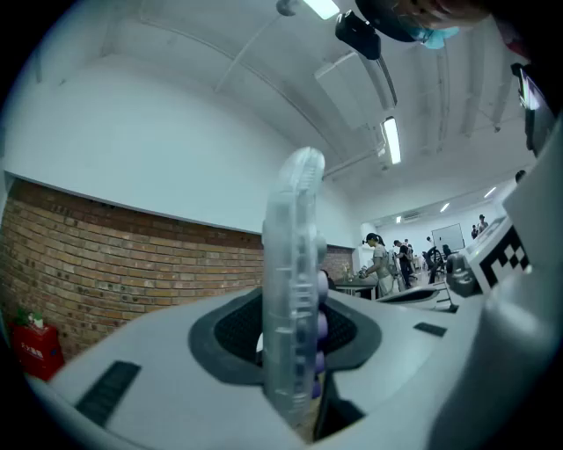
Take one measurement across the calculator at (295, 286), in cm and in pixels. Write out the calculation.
True size: about 3.5 cm
Endpoints: (262, 286), (317, 286)
Apparent size = 317 - 262 = 55 px
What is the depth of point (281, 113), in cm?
151.5
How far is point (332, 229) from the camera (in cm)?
228.2
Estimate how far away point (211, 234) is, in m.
1.00
